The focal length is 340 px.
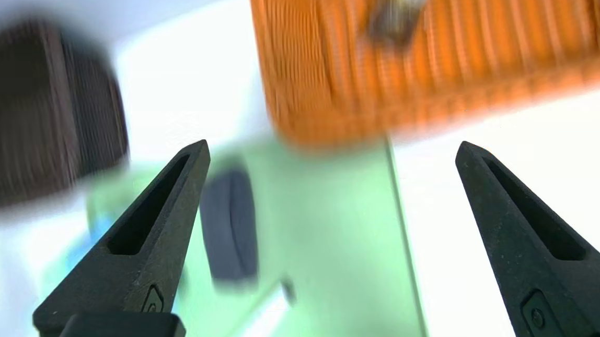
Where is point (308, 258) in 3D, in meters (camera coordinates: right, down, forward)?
(0.009, 0.093, 0.349)

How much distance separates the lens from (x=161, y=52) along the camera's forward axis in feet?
1.40

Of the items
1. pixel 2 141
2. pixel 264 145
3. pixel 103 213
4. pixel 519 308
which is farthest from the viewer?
pixel 2 141

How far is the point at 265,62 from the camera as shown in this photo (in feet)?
0.92

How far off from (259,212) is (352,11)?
22.8 cm

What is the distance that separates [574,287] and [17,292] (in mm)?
639

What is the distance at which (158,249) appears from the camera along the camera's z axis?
0.249 feet

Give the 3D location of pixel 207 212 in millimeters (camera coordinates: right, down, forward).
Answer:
(-91, 43, 334)

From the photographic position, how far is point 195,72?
0.41m

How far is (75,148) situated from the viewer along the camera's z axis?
1.089 ft

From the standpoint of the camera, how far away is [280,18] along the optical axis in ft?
0.96

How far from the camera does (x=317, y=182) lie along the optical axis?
13.80 inches

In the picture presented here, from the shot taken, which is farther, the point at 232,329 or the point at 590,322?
the point at 232,329

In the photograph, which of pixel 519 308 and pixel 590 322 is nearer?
pixel 590 322

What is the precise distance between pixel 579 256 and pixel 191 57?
0.42 metres

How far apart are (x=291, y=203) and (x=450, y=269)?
0.16 metres

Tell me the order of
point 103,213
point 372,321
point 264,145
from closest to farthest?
1. point 372,321
2. point 264,145
3. point 103,213

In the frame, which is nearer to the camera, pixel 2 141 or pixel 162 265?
pixel 162 265

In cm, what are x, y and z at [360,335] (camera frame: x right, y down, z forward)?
(5.9, 16.3, 32.9)

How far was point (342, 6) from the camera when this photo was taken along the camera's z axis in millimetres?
336

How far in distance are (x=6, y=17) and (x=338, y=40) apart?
0.35 metres

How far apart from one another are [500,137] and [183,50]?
0.36 metres

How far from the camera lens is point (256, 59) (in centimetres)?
38.4
